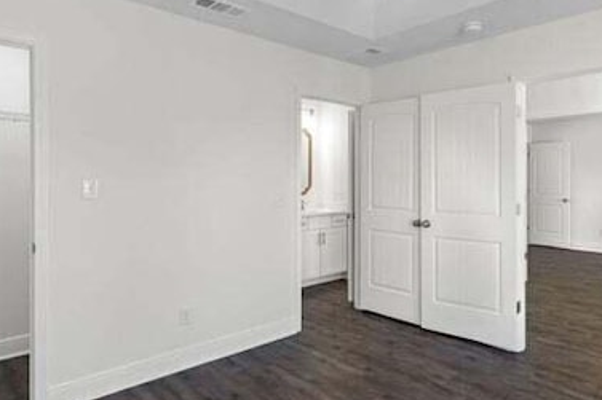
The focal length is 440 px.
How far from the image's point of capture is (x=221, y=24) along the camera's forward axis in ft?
11.0

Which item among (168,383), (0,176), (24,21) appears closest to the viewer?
(24,21)

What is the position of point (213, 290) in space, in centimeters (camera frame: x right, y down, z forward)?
(-64, 68, 353)

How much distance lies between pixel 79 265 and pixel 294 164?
1.78 meters

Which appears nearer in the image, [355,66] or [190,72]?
[190,72]

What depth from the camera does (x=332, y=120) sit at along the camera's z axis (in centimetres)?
589

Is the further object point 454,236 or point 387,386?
point 454,236

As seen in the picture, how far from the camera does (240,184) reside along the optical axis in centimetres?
362

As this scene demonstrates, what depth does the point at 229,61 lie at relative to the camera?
137 inches

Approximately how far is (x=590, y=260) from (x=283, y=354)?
5480 mm

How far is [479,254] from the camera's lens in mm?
3514

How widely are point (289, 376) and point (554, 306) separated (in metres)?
2.93

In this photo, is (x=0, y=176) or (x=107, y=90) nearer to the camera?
(x=107, y=90)

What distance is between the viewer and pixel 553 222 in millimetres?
7774

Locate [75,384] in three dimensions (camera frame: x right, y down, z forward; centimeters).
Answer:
(-133, 110, 295)

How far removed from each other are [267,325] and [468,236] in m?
1.84

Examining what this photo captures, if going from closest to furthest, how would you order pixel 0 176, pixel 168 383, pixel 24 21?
pixel 24 21
pixel 168 383
pixel 0 176

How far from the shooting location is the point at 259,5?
2.91 m

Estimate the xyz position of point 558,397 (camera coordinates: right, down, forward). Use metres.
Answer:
(1.59, 1.21, 2.65)

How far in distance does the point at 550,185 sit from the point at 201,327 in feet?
23.1

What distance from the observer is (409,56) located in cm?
400

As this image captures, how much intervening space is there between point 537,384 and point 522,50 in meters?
2.42

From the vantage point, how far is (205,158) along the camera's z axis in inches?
134
